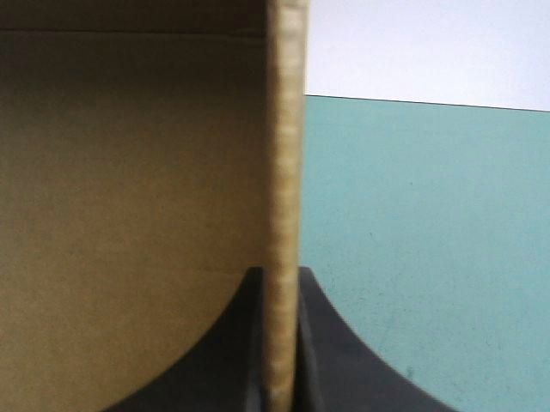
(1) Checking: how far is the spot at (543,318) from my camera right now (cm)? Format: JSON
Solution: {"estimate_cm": 42.3}
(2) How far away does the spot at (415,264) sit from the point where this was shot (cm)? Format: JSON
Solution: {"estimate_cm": 46.1}
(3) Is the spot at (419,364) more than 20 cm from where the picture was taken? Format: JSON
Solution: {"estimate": true}
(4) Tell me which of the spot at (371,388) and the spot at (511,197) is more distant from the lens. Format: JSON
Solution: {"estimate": "spot at (511,197)"}
